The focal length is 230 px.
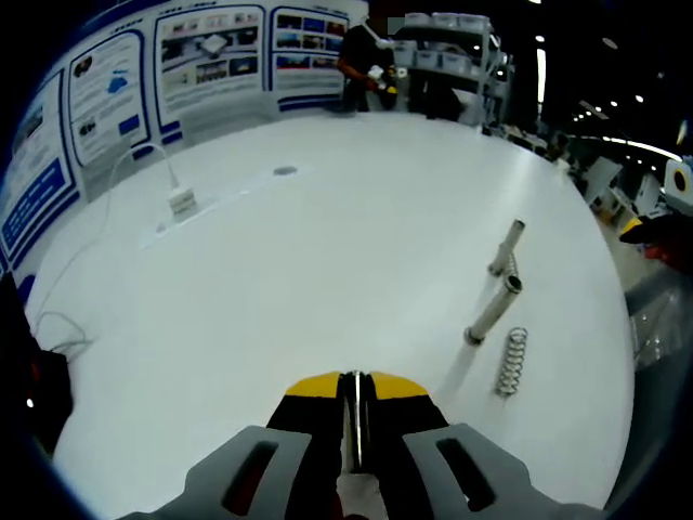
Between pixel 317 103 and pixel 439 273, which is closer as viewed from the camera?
pixel 439 273

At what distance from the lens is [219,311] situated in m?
0.150

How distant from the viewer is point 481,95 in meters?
1.400

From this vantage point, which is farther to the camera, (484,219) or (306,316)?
(484,219)

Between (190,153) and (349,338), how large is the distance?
74.2 cm

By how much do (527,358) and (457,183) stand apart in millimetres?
307

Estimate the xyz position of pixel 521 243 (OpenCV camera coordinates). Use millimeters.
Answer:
(215, -28, 230)

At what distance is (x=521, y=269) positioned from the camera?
0.643ft

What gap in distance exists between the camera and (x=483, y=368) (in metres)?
0.124

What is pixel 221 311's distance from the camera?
0.150 metres

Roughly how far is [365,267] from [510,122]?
6.066 meters

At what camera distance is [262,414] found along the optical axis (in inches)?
4.03

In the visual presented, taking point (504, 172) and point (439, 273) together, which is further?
point (504, 172)

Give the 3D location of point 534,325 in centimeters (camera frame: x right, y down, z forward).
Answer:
(15.8, 5.1, 14.6)

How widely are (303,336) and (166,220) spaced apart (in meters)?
0.270

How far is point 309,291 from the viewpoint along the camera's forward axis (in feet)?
0.552

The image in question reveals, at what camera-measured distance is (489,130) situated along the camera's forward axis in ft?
3.349
